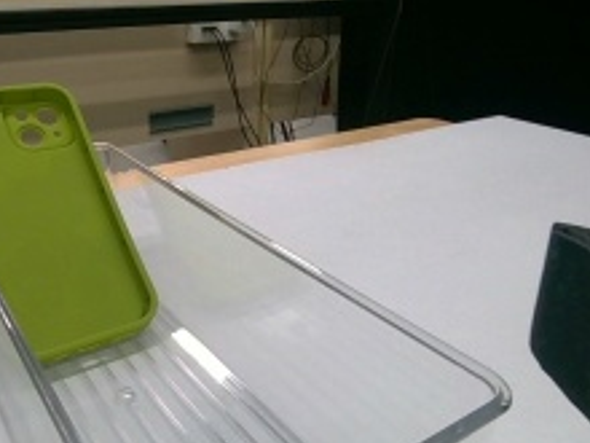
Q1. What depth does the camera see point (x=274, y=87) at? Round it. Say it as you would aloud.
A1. one hundred eighty-four centimetres

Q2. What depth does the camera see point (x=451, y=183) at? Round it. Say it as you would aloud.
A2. fifty-two centimetres

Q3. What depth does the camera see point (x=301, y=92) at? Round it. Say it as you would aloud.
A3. one hundred ninety-two centimetres

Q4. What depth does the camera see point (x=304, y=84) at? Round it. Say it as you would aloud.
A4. one hundred ninety-one centimetres

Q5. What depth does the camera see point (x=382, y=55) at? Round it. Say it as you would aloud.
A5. one hundred sixty-three centimetres

